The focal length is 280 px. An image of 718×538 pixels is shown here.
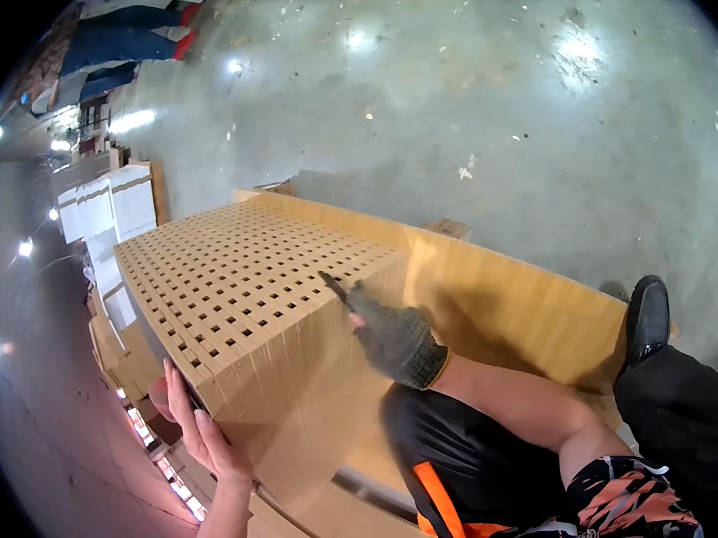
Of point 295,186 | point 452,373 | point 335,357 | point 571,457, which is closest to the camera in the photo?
point 571,457

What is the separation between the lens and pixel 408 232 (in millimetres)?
484

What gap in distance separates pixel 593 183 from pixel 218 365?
654 mm

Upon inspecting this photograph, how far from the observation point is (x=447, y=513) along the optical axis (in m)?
0.240

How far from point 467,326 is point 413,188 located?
1.048 ft

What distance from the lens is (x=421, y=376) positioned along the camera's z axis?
0.291 m

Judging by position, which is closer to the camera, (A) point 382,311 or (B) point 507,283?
(A) point 382,311

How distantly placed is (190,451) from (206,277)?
0.774ft

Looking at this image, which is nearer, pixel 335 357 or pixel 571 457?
pixel 571 457

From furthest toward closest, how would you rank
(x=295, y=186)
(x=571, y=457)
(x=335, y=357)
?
(x=295, y=186) → (x=335, y=357) → (x=571, y=457)

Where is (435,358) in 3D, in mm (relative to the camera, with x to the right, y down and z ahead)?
(88, 103, 297)

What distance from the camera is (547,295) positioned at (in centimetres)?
36.9

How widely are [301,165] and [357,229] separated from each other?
14.15 inches

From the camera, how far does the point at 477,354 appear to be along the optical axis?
0.491m

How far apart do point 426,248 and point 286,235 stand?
0.845 feet

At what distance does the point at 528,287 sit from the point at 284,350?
0.377 m

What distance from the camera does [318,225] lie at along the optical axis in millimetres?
571

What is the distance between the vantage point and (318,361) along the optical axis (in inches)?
13.80

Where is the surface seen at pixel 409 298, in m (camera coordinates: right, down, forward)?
(0.100, 0.057, 0.537)

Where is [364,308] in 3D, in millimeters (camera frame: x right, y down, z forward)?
(6, 44, 311)

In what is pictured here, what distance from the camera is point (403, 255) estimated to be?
48.8cm

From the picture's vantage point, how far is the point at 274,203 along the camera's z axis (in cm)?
67.4
